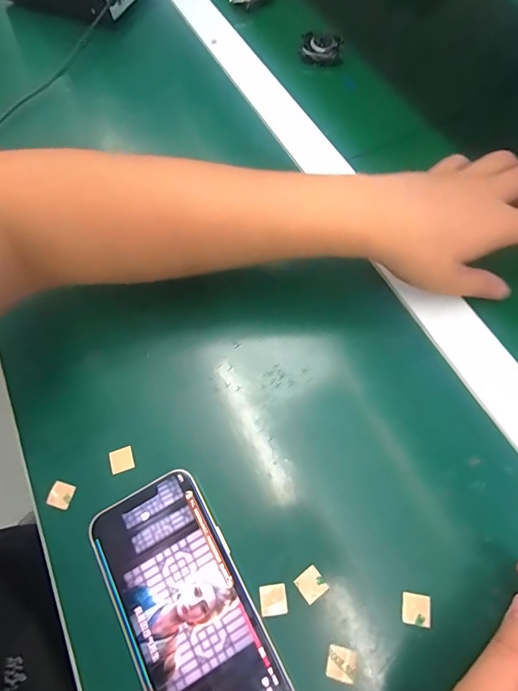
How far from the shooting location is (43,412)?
286 mm

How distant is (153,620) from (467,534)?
192mm

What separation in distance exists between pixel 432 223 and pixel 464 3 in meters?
1.784

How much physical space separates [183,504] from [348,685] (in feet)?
0.435

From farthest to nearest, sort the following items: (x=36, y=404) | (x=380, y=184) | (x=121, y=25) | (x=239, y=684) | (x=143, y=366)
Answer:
(x=121, y=25), (x=143, y=366), (x=36, y=404), (x=380, y=184), (x=239, y=684)

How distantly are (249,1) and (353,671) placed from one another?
0.644 meters

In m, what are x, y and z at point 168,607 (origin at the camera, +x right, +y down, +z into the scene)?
(-0.052, 0.151, 0.233)

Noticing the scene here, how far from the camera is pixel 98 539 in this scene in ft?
0.818

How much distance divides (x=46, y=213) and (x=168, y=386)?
147mm

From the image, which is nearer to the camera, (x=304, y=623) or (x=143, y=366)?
(x=304, y=623)

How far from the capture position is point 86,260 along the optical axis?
9.79 inches

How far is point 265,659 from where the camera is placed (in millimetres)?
220

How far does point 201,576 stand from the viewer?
238 millimetres

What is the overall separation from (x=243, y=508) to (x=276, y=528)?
0.024 m

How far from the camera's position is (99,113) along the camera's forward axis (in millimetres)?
490

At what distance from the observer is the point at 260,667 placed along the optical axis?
8.64 inches

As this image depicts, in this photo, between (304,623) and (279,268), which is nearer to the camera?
(304,623)

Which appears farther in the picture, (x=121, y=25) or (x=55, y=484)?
(x=121, y=25)

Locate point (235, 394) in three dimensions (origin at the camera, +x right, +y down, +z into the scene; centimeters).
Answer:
(-1.7, 3.5, 29.0)

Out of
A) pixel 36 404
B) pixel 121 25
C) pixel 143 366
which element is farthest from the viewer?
pixel 121 25

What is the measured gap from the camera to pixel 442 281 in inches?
10.87

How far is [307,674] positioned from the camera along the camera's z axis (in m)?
0.221

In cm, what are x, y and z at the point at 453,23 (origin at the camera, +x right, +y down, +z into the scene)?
(78.0, -128.8, 161.6)
